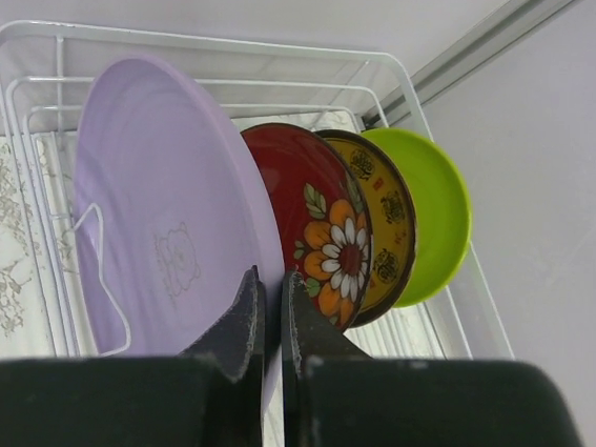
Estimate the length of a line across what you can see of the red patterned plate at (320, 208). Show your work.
Real span ≈ 12.5 cm
Edge pixels: (289, 125), (353, 319)
Span in the image = √((353 − 289)² + (319 − 125)²) = 204 px
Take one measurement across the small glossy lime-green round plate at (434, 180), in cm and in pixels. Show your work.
Real span ≈ 12.4 cm
Edge pixels: (409, 131), (439, 290)
Span in the image = √((439 − 409)² + (290 − 131)²) = 162 px
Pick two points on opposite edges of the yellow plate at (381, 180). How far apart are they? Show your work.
Real span ≈ 11.9 cm
Edge pixels: (359, 136), (390, 308)
Span in the image = √((390 − 359)² + (308 − 136)²) = 175 px
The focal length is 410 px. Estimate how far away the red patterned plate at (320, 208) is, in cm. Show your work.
Depth = focal length × real span / span in the image = 410 × 12.5 / 204 = 25.1 cm
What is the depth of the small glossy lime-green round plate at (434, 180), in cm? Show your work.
Depth = focal length × real span / span in the image = 410 × 12.4 / 162 = 31.4 cm
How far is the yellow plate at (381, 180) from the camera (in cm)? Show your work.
Depth = focal length × real span / span in the image = 410 × 11.9 / 175 = 27.9 cm
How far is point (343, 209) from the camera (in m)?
0.245
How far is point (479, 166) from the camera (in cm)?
43.9
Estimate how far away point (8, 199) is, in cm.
28.5
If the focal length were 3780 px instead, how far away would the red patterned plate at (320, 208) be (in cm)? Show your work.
Depth = focal length × real span / span in the image = 3780 × 12.5 / 204 = 231.6 cm
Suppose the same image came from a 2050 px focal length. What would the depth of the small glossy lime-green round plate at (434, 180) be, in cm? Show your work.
Depth = focal length × real span / span in the image = 2050 × 12.4 / 162 = 156.9 cm
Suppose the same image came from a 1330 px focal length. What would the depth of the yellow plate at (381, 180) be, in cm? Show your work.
Depth = focal length × real span / span in the image = 1330 × 11.9 / 175 = 90.4 cm
